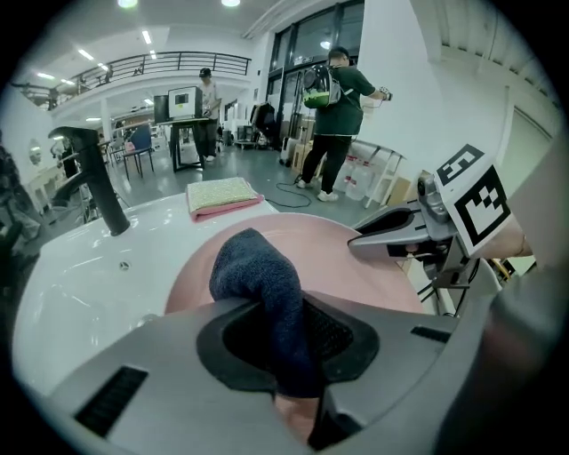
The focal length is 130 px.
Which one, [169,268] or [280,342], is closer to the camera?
[280,342]

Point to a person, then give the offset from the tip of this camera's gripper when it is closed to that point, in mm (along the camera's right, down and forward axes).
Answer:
(342,116), offset (533, -1033, 850)

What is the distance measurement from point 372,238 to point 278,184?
166.9cm

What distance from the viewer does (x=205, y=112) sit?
1.61 meters

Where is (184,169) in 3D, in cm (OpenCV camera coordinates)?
(-157.1, -90.9, 180.2)

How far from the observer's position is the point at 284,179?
1.87 m

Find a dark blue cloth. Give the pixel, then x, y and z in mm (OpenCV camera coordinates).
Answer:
[259, 276], at (-16, 35, 89)

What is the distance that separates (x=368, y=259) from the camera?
162 millimetres

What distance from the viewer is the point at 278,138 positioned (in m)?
3.67

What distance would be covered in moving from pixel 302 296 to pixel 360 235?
0.444 ft

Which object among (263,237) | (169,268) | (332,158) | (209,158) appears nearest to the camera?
(263,237)

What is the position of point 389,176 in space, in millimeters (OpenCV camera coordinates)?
(1435, -662, 1470)

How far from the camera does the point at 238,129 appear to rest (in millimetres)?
3995

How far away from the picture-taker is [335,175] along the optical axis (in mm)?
1334

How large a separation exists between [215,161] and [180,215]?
8.552 feet

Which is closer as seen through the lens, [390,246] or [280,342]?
[280,342]

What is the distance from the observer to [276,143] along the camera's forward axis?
148.15 inches

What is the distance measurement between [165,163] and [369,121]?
3.65m

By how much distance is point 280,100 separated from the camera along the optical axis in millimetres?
3069
